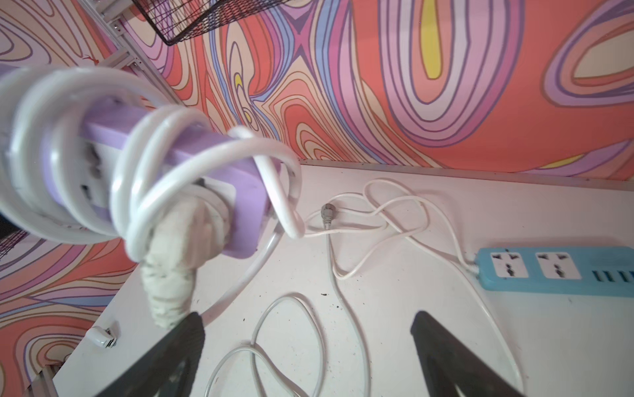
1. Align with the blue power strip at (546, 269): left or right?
Right
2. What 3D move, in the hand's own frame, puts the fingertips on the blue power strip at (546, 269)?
323 mm to the right, 125 mm down, 167 mm forward
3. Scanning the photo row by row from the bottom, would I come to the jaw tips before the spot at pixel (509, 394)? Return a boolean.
False
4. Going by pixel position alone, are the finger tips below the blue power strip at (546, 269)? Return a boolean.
True
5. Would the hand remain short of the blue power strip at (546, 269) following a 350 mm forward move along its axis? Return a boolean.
False
